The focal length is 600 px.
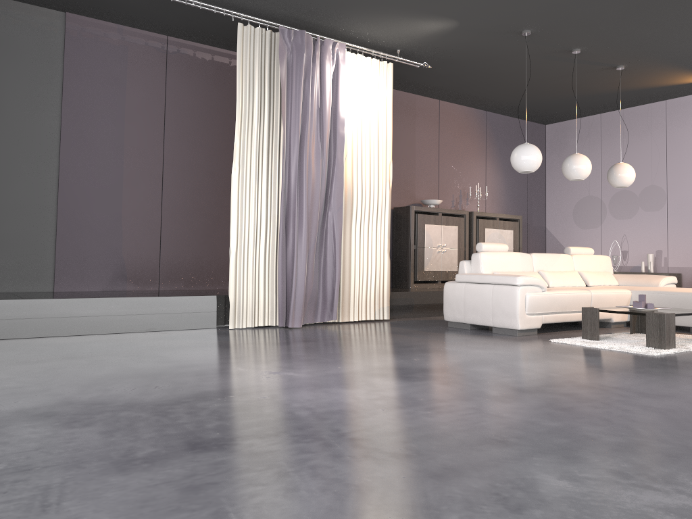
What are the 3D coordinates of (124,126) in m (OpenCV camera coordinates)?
(-2.25, -1.05, 6.08)

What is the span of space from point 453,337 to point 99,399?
318 centimetres

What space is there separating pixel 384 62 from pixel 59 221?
373cm

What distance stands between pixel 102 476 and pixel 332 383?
152 centimetres

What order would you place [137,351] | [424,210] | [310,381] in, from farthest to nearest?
[424,210] > [137,351] > [310,381]

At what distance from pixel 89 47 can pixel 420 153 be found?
4446 mm

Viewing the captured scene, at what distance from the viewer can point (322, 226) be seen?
6007 millimetres

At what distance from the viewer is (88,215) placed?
19.2ft

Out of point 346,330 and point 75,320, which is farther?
point 346,330

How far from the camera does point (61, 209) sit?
571cm

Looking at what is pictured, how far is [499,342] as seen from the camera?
4817 mm

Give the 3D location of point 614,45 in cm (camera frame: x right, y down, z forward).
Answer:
(289, -198, 643)

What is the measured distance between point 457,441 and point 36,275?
479 centimetres

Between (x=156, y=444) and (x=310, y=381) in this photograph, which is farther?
(x=310, y=381)

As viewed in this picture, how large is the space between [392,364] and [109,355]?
71.6 inches

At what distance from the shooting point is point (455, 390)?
2966 millimetres

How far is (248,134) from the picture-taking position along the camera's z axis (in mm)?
5599

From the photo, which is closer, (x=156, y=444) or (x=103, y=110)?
(x=156, y=444)

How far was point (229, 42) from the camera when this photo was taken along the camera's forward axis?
6.53m

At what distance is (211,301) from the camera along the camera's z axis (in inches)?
216

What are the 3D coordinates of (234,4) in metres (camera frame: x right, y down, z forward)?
(-1.03, -2.09, 5.56)

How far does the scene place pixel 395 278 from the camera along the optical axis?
314 inches

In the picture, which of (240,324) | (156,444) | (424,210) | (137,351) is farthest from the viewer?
(424,210)
